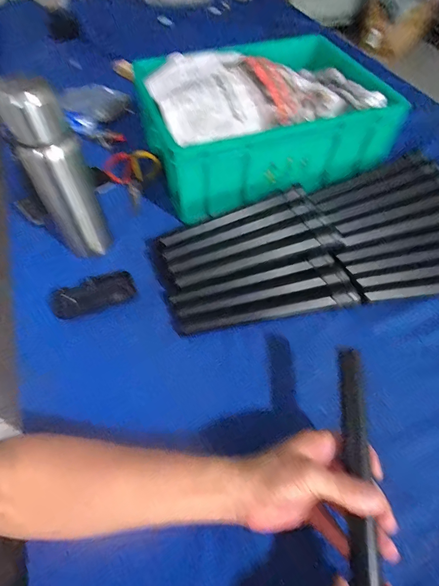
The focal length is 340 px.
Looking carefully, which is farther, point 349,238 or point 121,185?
point 121,185

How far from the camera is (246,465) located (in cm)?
31.2

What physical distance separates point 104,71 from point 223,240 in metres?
0.97

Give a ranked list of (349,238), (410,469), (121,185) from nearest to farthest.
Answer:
1. (410,469)
2. (349,238)
3. (121,185)

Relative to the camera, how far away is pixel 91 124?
29.46 inches

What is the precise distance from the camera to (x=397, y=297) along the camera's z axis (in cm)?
48.3

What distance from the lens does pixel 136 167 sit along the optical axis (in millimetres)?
650

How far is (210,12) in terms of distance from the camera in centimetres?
114.7

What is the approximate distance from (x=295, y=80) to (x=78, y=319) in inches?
20.76

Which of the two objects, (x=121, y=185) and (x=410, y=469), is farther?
(x=121, y=185)

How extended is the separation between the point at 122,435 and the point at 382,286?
1.331 ft

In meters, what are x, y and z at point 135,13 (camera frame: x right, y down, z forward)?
(-0.274, -0.906, 1.092)

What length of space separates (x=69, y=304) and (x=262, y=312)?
270 millimetres

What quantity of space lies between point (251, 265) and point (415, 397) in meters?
0.27

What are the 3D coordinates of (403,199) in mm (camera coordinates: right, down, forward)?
(303, -154, 552)

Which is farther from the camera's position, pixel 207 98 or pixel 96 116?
pixel 96 116

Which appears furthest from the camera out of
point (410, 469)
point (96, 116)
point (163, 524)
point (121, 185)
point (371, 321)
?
point (96, 116)

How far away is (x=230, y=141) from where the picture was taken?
474 millimetres

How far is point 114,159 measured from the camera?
26.79 inches

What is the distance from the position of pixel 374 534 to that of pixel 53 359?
1.298 ft

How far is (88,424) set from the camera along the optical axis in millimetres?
393

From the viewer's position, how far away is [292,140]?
51.2cm

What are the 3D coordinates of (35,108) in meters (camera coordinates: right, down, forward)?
(-0.195, -0.196, 0.356)
